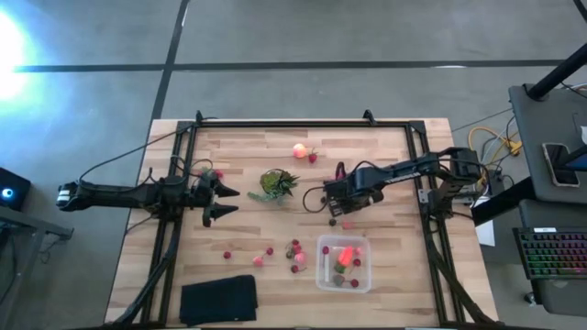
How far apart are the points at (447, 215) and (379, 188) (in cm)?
30.0
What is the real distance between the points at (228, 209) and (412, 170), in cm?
53.0
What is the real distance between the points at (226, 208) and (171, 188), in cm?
16.7
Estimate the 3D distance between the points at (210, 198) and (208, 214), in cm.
7.3
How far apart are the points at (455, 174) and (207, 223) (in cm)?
66.3
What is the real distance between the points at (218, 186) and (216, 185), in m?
0.013
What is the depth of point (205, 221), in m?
0.832
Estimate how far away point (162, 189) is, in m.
0.792
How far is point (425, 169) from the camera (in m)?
0.688
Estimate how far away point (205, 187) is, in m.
0.841
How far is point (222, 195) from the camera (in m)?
0.949
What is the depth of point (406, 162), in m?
0.729
